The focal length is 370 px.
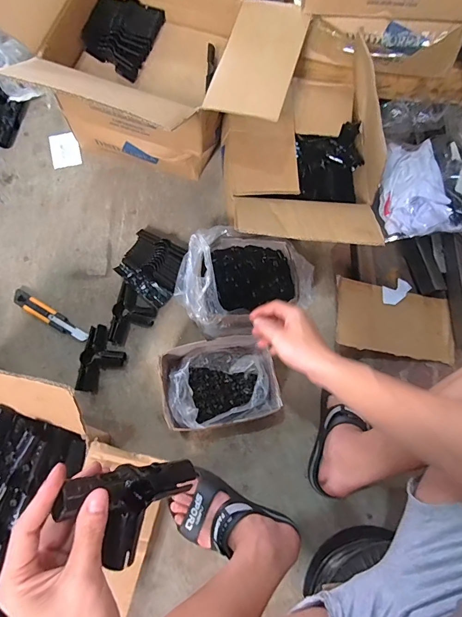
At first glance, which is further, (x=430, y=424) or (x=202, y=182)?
(x=202, y=182)

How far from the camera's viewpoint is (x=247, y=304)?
2.603ft

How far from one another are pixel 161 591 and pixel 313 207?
0.742 meters

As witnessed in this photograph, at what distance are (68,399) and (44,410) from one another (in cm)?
8.1

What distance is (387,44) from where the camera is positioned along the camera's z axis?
71.0cm

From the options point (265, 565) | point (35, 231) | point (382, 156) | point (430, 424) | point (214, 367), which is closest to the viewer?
point (430, 424)

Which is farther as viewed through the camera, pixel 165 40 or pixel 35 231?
pixel 35 231

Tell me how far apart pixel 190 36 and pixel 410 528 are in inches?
37.69

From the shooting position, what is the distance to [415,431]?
41.6 cm

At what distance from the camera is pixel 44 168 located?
891mm

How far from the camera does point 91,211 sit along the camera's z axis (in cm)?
85.8

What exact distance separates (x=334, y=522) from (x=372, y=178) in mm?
645

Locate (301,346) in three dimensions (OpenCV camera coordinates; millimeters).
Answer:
(93, 50, 489)

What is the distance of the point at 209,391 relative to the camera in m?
0.739

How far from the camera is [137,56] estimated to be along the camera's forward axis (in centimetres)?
74.8

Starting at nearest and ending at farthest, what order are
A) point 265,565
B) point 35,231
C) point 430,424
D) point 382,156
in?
1. point 430,424
2. point 265,565
3. point 382,156
4. point 35,231

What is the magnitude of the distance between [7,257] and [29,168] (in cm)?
23.3

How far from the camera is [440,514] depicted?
1.567 feet

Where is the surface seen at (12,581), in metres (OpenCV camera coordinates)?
(-0.161, 0.201, 0.274)

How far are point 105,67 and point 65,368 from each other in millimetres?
616

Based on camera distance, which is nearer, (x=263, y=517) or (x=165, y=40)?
(x=263, y=517)

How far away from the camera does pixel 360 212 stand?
2.258 feet

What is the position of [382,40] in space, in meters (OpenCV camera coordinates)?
(0.288, -0.507, 0.705)
